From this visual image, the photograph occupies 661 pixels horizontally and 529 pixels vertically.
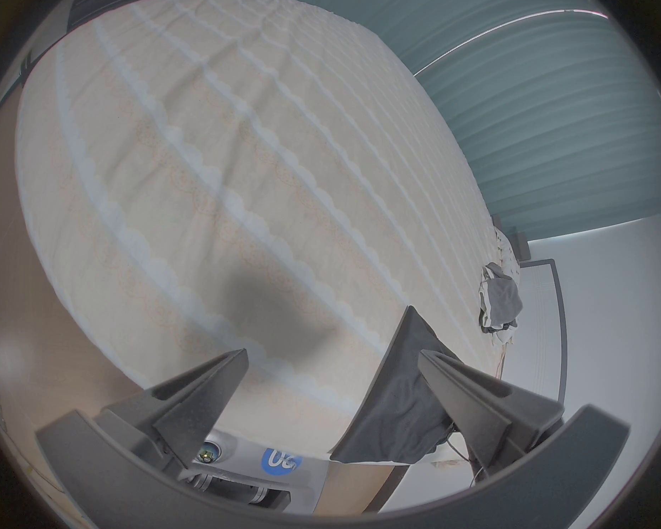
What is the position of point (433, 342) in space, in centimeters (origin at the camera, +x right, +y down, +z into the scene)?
(16.4, 12.4, 25.7)

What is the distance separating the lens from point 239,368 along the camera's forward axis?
80 millimetres

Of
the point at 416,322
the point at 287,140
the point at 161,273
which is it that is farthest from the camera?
the point at 416,322

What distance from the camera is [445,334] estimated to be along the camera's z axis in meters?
0.321

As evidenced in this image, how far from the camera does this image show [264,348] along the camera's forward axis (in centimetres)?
13.0

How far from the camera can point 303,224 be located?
16.8 cm

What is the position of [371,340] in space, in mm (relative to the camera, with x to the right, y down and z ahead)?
(47, 87, 198)

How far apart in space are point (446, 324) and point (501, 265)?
40.52 inches

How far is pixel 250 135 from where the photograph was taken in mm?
145

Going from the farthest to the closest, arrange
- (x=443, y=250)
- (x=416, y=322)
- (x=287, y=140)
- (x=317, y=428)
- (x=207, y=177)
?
(x=443, y=250) → (x=416, y=322) → (x=287, y=140) → (x=317, y=428) → (x=207, y=177)

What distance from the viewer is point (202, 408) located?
0.049 meters

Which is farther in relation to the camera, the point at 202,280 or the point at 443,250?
the point at 443,250

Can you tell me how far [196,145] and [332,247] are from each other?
0.154 metres

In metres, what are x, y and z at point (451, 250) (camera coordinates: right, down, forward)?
(0.281, -0.032, 0.384)

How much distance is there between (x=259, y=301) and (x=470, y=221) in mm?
737

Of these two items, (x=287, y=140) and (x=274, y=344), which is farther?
(x=287, y=140)

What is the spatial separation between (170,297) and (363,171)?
0.816 feet

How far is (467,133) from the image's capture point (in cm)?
98.7

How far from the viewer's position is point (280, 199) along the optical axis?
15.7cm

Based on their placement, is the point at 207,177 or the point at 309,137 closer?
the point at 207,177

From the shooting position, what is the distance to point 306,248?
0.166 metres

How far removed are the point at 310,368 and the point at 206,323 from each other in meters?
0.094

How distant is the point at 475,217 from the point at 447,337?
62.8 centimetres
